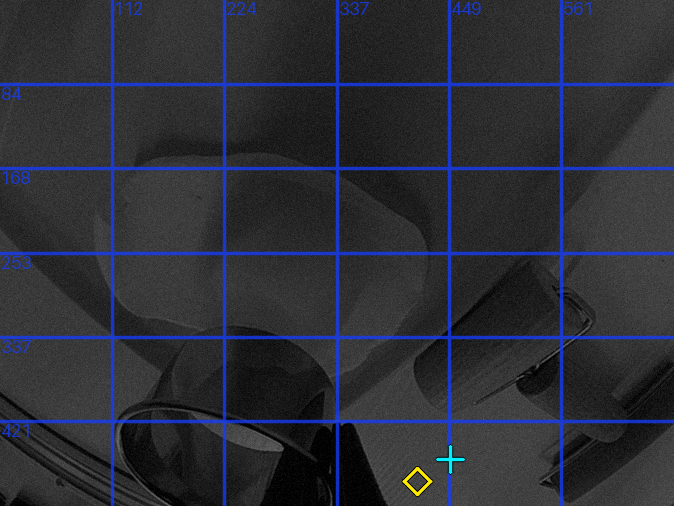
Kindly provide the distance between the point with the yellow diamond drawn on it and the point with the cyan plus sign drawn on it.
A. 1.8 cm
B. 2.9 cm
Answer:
B.
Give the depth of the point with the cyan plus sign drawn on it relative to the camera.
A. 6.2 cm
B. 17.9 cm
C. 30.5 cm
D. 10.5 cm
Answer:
B.
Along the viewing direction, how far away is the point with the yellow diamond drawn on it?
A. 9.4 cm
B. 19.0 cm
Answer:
B.
